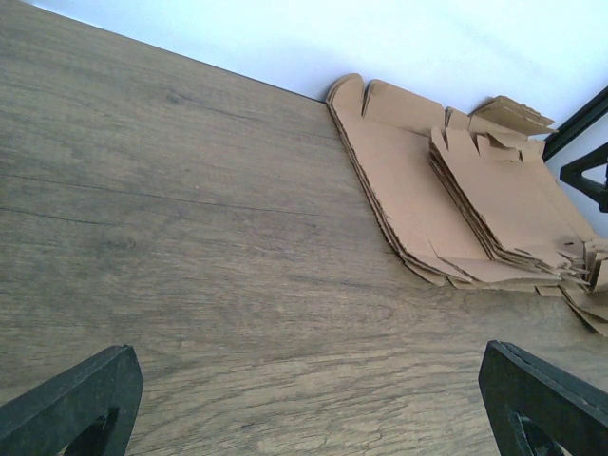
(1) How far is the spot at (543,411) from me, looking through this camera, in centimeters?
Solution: Somewhere near 7.0 cm.
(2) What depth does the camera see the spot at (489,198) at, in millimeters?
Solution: It's 549 mm away.
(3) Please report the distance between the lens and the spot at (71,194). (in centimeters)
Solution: It's roughly 25.7 cm from the lens.
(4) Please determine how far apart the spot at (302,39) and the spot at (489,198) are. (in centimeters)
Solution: Around 34.9 cm.
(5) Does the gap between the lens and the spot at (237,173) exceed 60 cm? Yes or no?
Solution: No.
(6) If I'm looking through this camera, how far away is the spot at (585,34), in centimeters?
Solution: About 59.1 cm from the camera.
